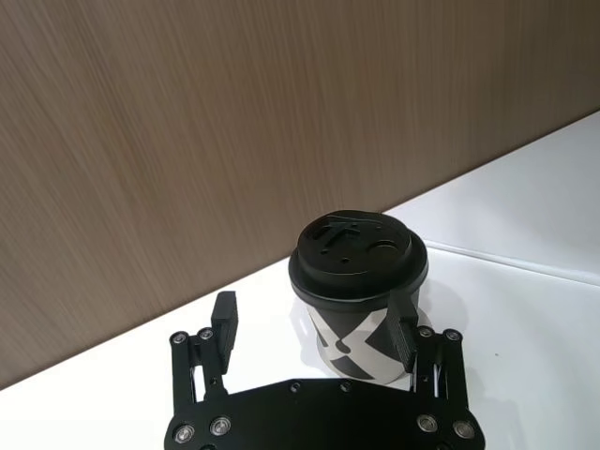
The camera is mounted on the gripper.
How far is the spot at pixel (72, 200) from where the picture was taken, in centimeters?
About 30.3 cm
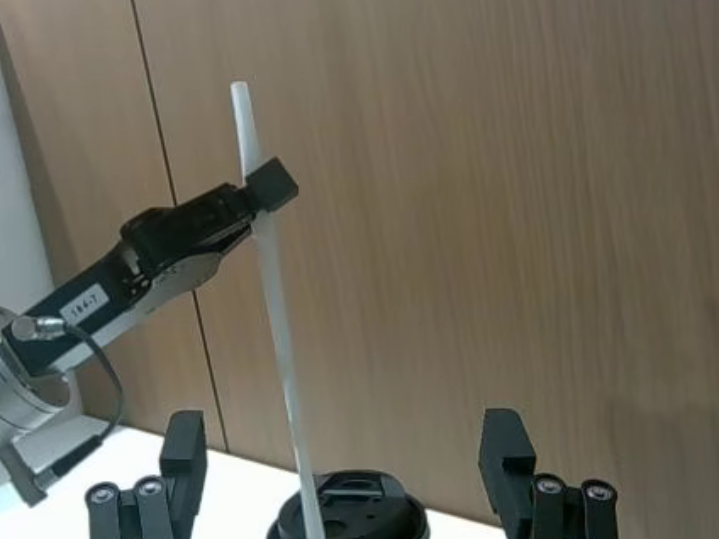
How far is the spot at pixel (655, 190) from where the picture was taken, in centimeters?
About 37.0 cm
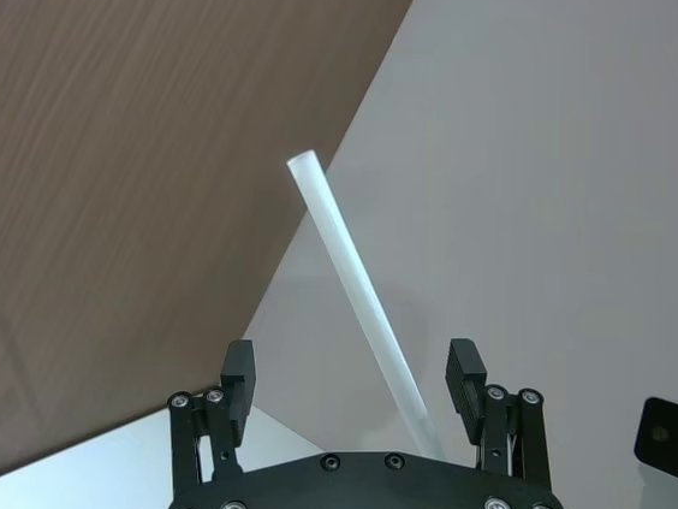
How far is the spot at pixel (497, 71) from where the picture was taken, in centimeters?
About 58.8 cm
